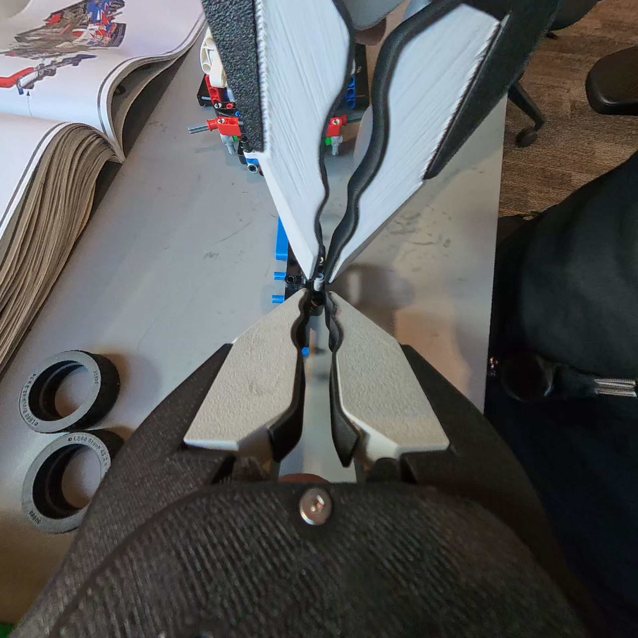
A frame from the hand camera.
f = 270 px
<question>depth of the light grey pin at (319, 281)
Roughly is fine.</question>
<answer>14 centimeters</answer>
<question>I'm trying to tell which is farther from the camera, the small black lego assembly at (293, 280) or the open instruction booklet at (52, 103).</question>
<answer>The open instruction booklet</answer>
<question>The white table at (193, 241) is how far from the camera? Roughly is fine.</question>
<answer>19 centimeters</answer>
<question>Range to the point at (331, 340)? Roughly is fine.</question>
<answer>11 centimeters</answer>
